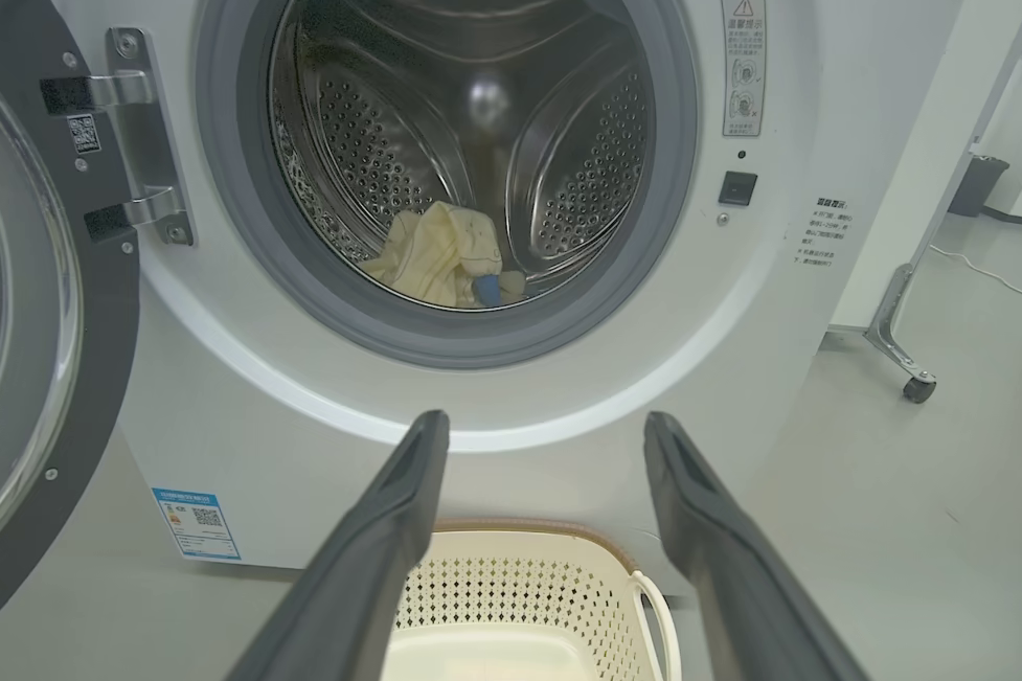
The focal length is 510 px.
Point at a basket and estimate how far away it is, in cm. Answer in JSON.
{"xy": [523, 663], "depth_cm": 49.2}
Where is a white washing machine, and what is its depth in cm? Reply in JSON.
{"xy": [169, 145], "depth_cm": 31.4}
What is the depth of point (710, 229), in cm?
34.6
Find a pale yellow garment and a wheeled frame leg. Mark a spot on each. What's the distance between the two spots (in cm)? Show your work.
Pale yellow garment: at (439, 252), depth ≈ 50.6 cm
Wheeled frame leg: at (917, 391), depth ≈ 100.3 cm
Gap in the image plane ≈ 87.1 cm
Depth gap = 100.3 - 50.6 = 49.7 cm
Distance = sqrt(gap in the image plane^2 + depth gap^2) = sqrt(87.1^2 + 49.7^2) = 100.3 cm
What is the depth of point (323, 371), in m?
0.413
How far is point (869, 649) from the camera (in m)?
0.542
